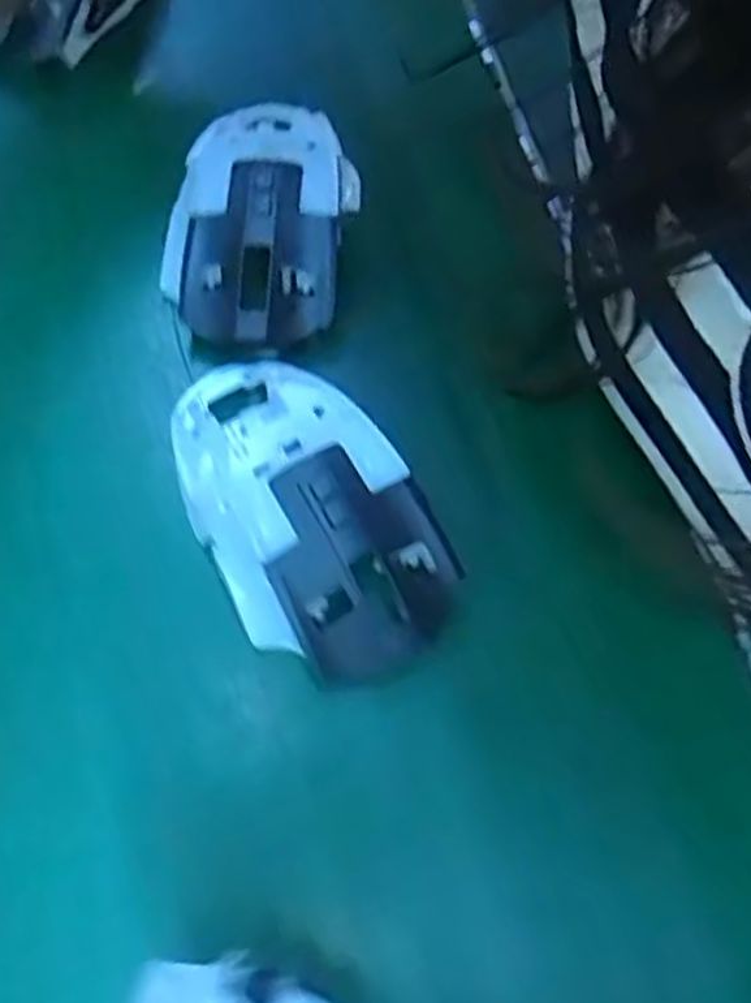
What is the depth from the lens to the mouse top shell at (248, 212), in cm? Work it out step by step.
Opposite edges: (260, 103), (260, 351)
Actual size across the view ≈ 9.2 cm
Apparent size = 351 - 103 = 248 px
Focal length ≈ 900 px
Distance = focal length · actual size / apparent size = 900 · 9.2 / 248 = 33.4 cm
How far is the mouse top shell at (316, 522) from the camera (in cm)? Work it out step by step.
Opposite edges: (226, 364), (390, 674)
Actual size across the view ≈ 11.2 cm
Apparent size = √((390 - 226)² + (674 - 364)²) = 351 px
Distance = focal length · actual size / apparent size = 900 · 11.2 / 351 = 28.7 cm
